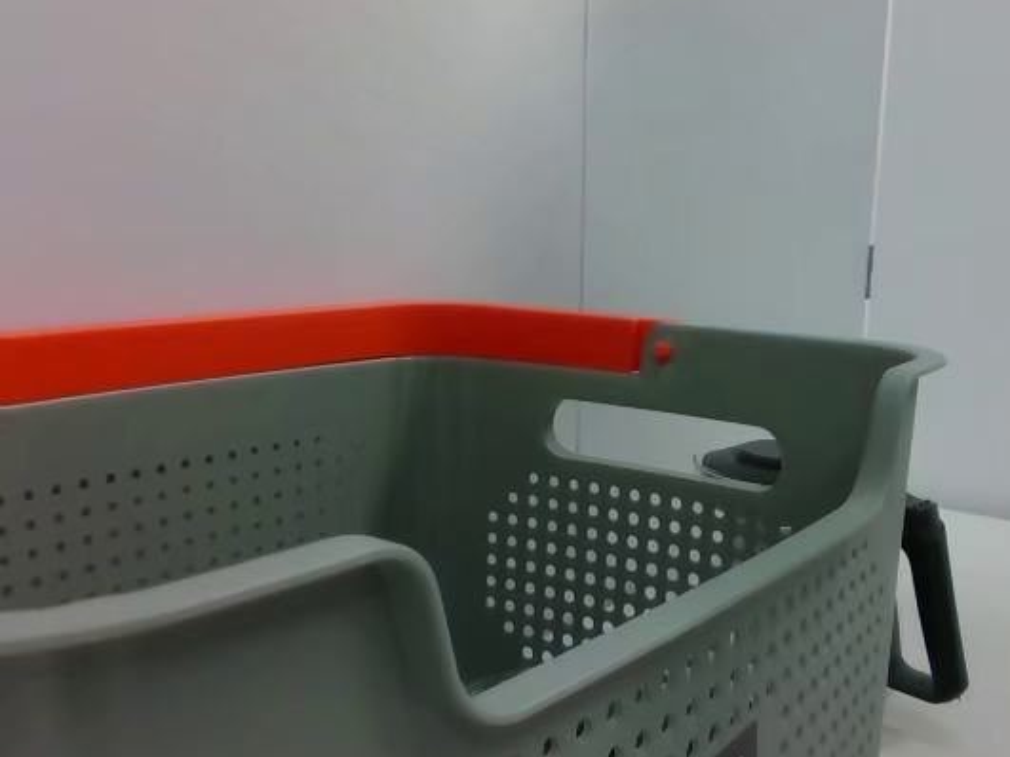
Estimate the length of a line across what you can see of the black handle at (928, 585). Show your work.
Physical size: about 9.3 cm
Endpoints: (928, 501), (928, 700)
Apparent size = 700 - 501 = 199 px
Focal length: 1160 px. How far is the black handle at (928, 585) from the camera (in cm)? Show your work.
Distance = focal length * physical size / apparent size = 1160 * 9.3 / 199 = 54.2 cm
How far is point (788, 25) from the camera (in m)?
0.792
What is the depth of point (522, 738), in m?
0.212
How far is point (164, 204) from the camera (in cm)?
43.2
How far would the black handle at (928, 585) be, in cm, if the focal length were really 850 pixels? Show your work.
Distance = focal length * physical size / apparent size = 850 * 9.3 / 199 = 39.7 cm
